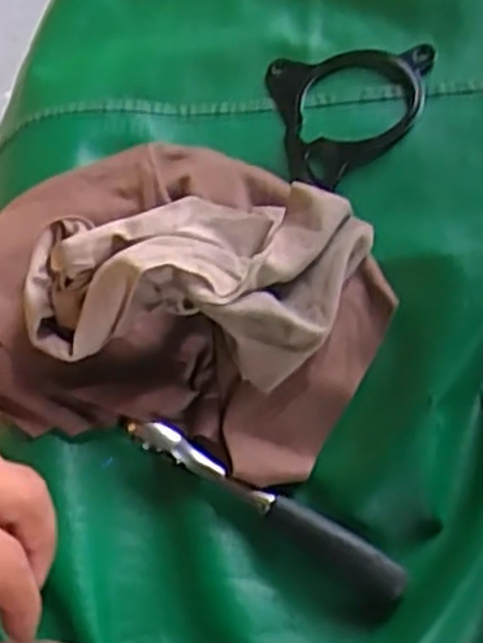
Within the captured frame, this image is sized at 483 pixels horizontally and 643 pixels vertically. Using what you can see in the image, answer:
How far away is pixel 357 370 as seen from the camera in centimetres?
40.0

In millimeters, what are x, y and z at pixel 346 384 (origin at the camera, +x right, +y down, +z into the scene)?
(48, 29, 400)

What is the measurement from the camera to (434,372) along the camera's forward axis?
0.394 metres

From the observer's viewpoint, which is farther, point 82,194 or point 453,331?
point 82,194

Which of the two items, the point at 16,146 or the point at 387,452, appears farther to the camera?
the point at 16,146

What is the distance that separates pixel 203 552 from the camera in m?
0.393

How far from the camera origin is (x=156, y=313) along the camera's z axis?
1.411 ft

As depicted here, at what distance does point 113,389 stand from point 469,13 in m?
0.275

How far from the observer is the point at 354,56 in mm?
475

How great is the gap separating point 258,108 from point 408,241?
0.387 feet

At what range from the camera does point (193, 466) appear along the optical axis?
395 millimetres

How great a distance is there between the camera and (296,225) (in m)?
0.419

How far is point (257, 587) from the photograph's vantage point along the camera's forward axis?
0.383 m

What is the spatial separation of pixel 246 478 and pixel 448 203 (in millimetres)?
165

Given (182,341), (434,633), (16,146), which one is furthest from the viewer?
(16,146)

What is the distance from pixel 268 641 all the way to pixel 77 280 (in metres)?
0.181

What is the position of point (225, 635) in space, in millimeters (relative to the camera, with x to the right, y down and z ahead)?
(-7, 138, 377)

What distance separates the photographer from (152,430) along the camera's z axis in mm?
400

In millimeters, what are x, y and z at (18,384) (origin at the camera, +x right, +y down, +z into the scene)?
(-107, 30, 407)

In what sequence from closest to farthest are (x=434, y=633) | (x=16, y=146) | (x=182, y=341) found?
(x=434, y=633) → (x=182, y=341) → (x=16, y=146)

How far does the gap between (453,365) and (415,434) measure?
3.6 centimetres

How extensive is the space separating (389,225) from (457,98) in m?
0.081
